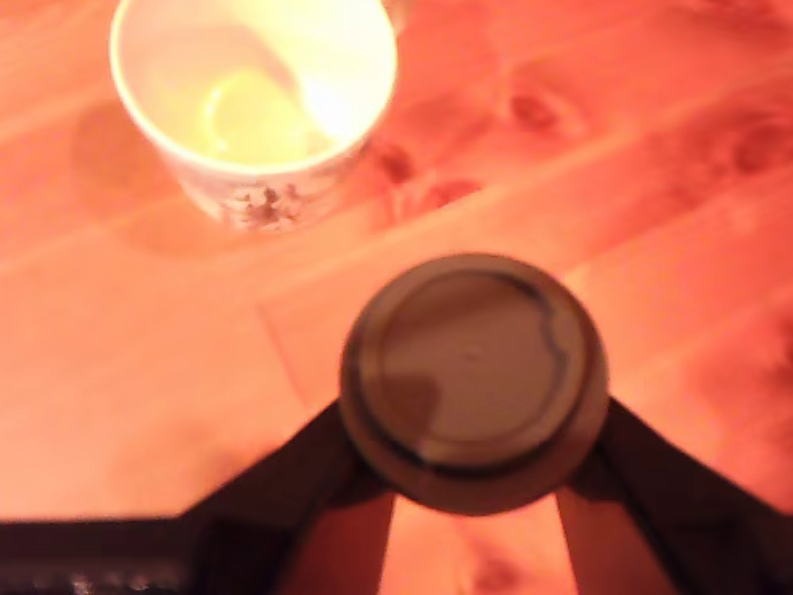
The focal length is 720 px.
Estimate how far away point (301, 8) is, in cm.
25.4
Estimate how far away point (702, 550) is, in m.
0.06
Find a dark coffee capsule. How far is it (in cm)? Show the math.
Pixel: (475, 377)
Edges: (369, 302), (579, 464)
Size in the image = √((579 − 369)² + (464 − 302)²) = 265 px
True size ≈ 3.5 cm
Depth = focal length × true size / size in the image = 720 × 3.5 / 265 = 9.5 cm
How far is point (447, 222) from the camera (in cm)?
29.7
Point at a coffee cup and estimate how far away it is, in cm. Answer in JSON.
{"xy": [254, 65], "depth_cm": 28.8}
